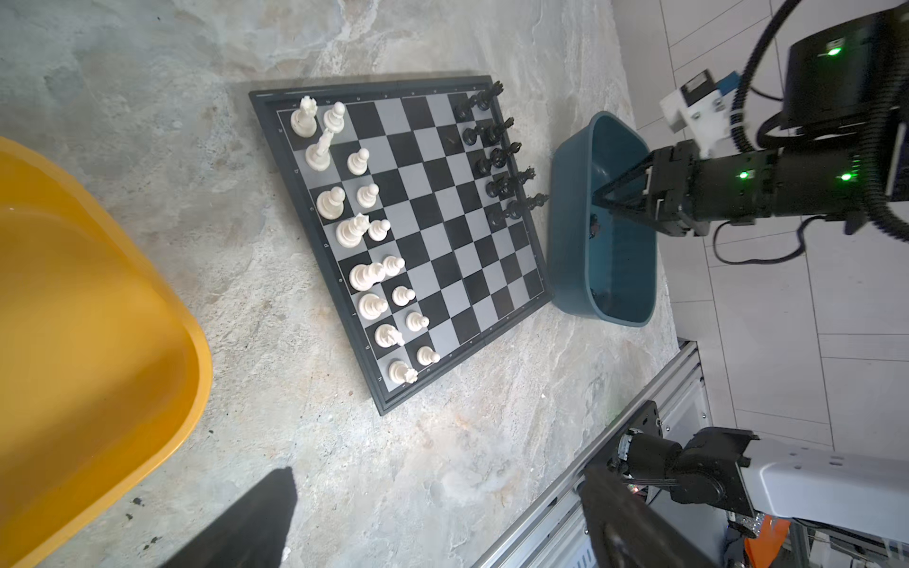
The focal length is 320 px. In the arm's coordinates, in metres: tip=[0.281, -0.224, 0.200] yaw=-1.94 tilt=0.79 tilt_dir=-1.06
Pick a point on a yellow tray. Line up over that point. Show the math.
Yellow tray: at (73, 344)
Where the gripper would land: (305, 395)
Error right in the image ≈ -0.131 m
Error up in the image ≈ 0.039 m
Image right, in the arm's axes = (cos(yaw), sin(yaw)) = (cos(-1.94), sin(-1.94)) = (-0.361, -0.933)
Image up, in the arm's axes = (-sin(yaw), cos(yaw)) = (0.933, -0.361)
Move = error right * image right + error up * image up = -0.131 * (-0.361, -0.933) + 0.039 * (0.933, -0.361) = (0.084, 0.108) m
Target = tip + move = (0.281, -0.224) + (0.084, 0.108) = (0.365, -0.116) m
Length of the move = sqrt(0.084^2 + 0.108^2) = 0.137 m
Already lined up (within 0.02 m)? 0.137 >= 0.02, so no
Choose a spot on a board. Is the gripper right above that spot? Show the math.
Board: at (418, 256)
Where the gripper would land: (305, 395)
Error right in the image ≈ 0.087 m
Error up in the image ≈ 0.112 m
Image right, in the arm's axes = (cos(yaw), sin(yaw)) = (cos(-1.94), sin(-1.94)) = (-0.361, -0.933)
Image up, in the arm's axes = (-sin(yaw), cos(yaw)) = (0.933, -0.361)
Move = error right * image right + error up * image up = 0.087 * (-0.361, -0.933) + 0.112 * (0.933, -0.361) = (0.073, -0.122) m
Target = tip + move = (0.281, -0.224) + (0.073, -0.122) = (0.354, -0.346) m
Length of the move = sqrt(0.073^2 + (-0.122)^2) = 0.142 m
Lined up (within 0.02 m)? 0.142 >= 0.02, so no
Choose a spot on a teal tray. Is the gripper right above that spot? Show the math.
Teal tray: at (566, 246)
Where the gripper would land: (305, 395)
Error right in the image ≈ 0.283 m
Error up in the image ≈ 0.146 m
Image right, in the arm's axes = (cos(yaw), sin(yaw)) = (cos(-1.94), sin(-1.94)) = (-0.361, -0.933)
Image up, in the arm's axes = (-sin(yaw), cos(yaw)) = (0.933, -0.361)
Move = error right * image right + error up * image up = 0.283 * (-0.361, -0.933) + 0.146 * (0.933, -0.361) = (0.034, -0.317) m
Target = tip + move = (0.281, -0.224) + (0.034, -0.317) = (0.315, -0.541) m
Length of the move = sqrt(0.034^2 + (-0.317)^2) = 0.319 m
Lined up (within 0.02 m)? 0.319 >= 0.02, so no
